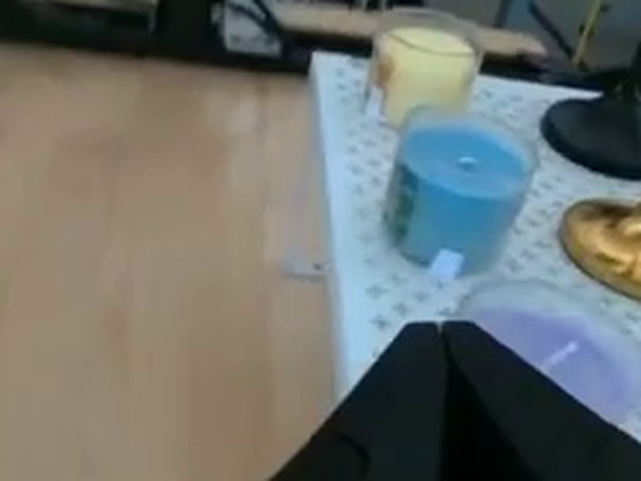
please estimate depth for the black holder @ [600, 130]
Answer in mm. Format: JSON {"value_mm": 401}
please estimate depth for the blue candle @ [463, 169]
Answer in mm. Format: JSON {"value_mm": 294}
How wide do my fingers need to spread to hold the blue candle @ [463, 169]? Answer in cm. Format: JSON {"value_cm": 4.4}
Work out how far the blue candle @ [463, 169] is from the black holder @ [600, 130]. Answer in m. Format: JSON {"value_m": 0.135}
